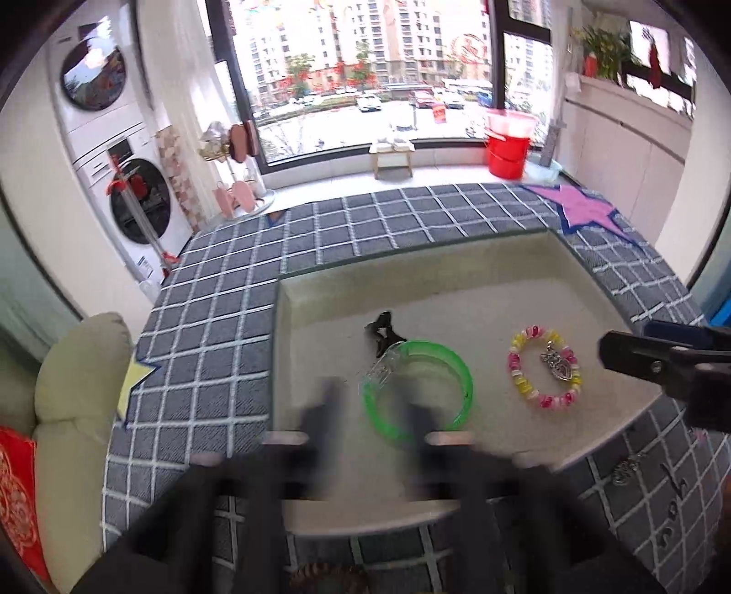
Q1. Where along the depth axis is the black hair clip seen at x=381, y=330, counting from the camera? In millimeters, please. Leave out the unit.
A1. 209

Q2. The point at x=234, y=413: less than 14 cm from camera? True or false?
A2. false

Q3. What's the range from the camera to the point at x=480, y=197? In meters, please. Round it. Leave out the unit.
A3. 0.37

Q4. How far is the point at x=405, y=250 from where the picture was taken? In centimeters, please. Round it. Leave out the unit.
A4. 25

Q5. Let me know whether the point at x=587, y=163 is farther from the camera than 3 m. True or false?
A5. false

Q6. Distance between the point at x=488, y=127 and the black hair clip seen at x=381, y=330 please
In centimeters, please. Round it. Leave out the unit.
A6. 191

